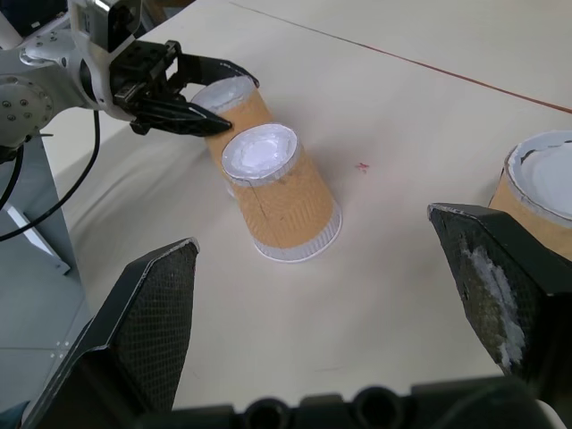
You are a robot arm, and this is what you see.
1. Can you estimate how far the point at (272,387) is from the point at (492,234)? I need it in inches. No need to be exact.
7 in
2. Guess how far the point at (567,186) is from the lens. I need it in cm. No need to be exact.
16 cm
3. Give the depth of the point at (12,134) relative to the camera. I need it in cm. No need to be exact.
28 cm
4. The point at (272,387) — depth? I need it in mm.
213 mm
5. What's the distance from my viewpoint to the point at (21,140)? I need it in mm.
285 mm
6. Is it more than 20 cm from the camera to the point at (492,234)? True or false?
False
